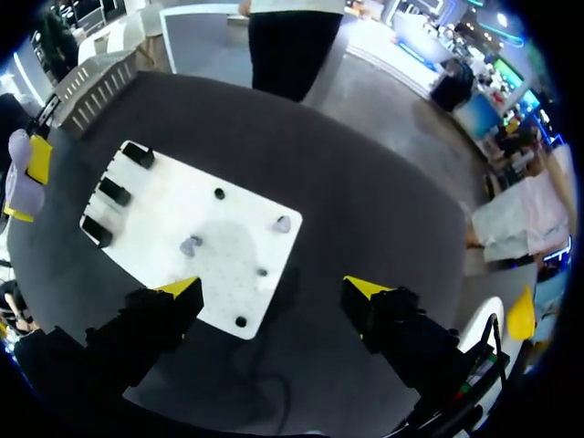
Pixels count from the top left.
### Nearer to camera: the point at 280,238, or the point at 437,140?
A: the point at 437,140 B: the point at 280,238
B: the point at 280,238

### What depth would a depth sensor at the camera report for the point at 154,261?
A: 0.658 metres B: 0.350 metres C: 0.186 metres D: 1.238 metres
C: 0.186 metres

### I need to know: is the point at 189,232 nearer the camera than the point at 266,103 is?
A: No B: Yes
B: Yes

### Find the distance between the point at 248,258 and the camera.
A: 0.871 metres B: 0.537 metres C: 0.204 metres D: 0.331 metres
C: 0.204 metres

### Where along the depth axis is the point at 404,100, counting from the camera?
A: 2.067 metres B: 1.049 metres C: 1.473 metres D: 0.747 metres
C: 1.473 metres

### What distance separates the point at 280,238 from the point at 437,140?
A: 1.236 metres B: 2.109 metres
B: 2.109 metres

